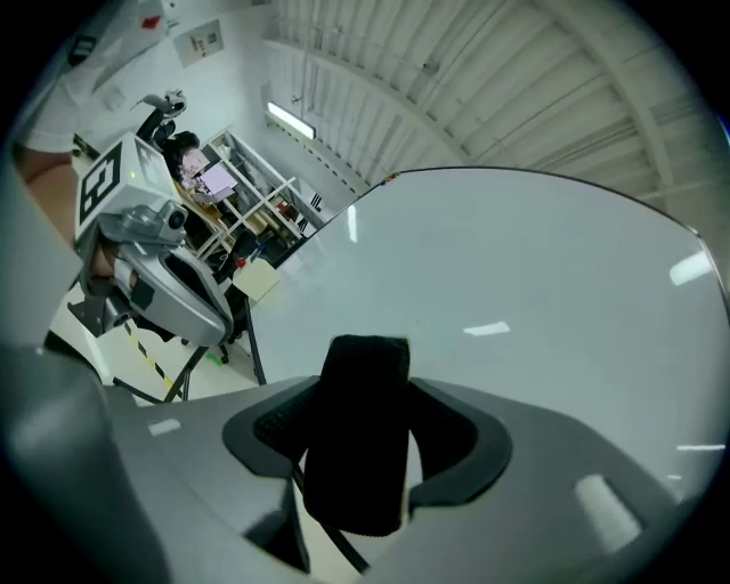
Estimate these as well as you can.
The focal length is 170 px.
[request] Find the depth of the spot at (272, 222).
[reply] 7.2 feet
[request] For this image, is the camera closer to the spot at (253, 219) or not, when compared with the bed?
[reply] I can't answer that: there isn't a bed in the photo.
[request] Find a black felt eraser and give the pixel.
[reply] (358, 434)
